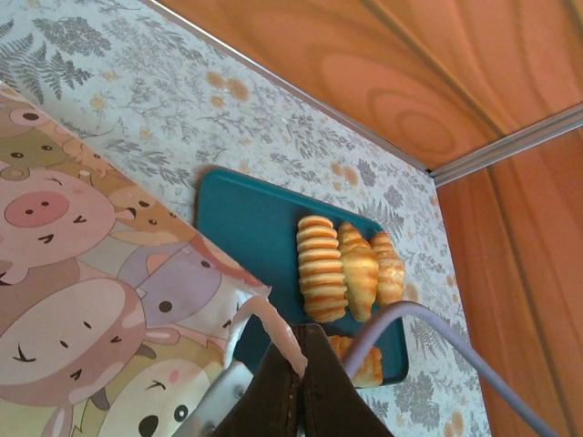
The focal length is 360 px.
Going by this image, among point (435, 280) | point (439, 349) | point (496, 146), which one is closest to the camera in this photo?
point (439, 349)

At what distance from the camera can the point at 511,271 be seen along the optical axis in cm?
78.3

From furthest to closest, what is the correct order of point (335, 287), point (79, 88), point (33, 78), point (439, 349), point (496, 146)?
point (496, 146) > point (439, 349) > point (335, 287) > point (79, 88) > point (33, 78)

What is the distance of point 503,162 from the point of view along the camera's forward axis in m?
0.866

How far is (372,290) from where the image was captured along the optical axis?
0.528 m

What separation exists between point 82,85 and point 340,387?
1.425ft

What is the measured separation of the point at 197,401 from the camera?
151mm

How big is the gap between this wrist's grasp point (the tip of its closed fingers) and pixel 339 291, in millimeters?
387

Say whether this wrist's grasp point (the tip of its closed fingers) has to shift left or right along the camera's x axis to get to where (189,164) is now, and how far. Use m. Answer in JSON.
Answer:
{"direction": "left", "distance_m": 0.128}

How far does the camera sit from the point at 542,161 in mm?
799

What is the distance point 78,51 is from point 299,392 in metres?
0.460

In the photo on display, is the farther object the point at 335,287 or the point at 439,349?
the point at 439,349

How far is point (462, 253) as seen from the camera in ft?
2.869

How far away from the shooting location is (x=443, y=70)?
0.674 meters

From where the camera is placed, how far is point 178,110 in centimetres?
45.8

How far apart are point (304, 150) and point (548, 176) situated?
1.893ft

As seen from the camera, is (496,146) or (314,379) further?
(496,146)

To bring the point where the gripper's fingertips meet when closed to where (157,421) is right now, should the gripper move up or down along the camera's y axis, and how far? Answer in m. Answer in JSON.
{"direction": "down", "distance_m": 0.047}

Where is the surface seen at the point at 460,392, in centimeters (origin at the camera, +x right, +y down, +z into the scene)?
(32.0, 33.3, 66.9)

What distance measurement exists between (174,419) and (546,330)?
80.6 cm

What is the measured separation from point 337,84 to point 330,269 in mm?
393

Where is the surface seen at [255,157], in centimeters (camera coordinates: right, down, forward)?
(-5.3, -8.9, 52.2)

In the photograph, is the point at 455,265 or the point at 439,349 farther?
the point at 455,265

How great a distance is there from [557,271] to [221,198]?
2.300ft

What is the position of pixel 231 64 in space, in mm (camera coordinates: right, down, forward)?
(-95, -242, 558)

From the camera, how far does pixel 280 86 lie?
0.628 meters

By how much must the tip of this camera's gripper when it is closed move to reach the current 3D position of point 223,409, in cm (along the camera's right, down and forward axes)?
(-3.2, 5.3, 6.2)
